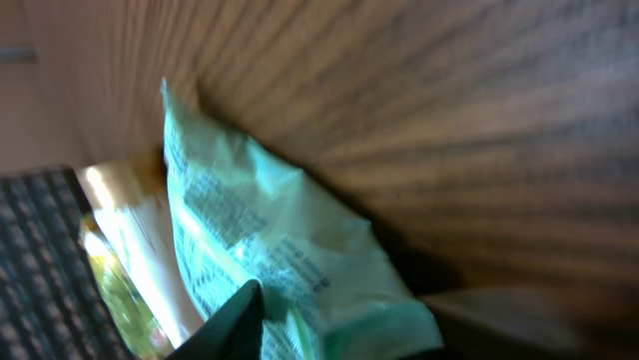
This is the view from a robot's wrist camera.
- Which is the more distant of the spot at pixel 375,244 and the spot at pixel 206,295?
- the spot at pixel 206,295
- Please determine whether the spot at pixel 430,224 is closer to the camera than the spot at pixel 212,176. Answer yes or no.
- yes
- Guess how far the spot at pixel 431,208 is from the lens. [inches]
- 2.9 in
